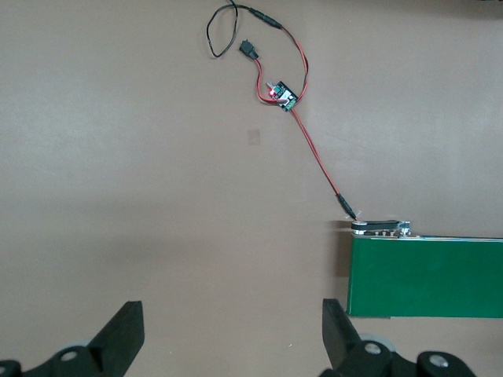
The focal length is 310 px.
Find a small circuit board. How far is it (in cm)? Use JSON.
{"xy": [280, 92], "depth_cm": 57.4}
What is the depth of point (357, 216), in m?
0.614
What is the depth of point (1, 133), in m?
0.571
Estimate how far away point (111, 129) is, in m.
0.578
